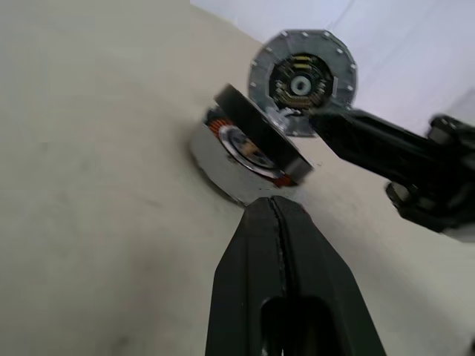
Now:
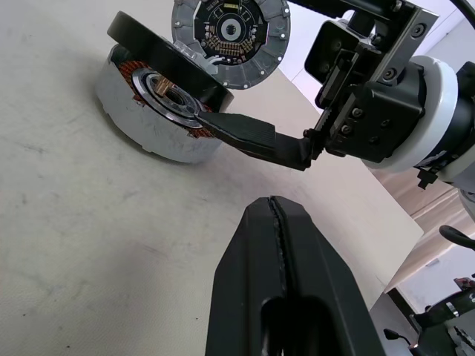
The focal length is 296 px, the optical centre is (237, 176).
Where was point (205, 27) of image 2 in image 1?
[276, 84]
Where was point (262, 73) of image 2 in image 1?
hidden
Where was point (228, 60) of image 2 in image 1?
[298, 112]
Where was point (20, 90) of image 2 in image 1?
[138, 155]
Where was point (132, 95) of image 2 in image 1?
[224, 153]
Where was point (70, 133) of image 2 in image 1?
[176, 189]
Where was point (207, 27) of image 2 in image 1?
[278, 85]
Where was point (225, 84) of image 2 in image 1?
[296, 133]
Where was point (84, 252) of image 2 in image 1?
[201, 295]
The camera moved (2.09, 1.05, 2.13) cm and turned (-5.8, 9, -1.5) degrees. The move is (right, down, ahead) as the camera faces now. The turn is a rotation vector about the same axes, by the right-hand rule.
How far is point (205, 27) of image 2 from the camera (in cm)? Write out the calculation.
In image 1: (276, 84)
Lens distortion: small
With the camera's turn undone = (276, 84) rotated by (5.8, -9, 1.5) degrees = (233, 51)
Disparity in x = 233 - 205 = 28 px
Pixels from centre = 233 - 237 = -4 px
Depth = (focal length * move right - pixels from centre * move ahead) / disparity = (296 * 2.09 - (-4) * 2.13) / 28 = (618.64 - (-8.52)) / 28 = 627.16 / 28 = 22.4 cm
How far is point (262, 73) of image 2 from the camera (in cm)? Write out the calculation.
In image 1: hidden, so can't triangulate
Depth by eye: about 22.3 cm
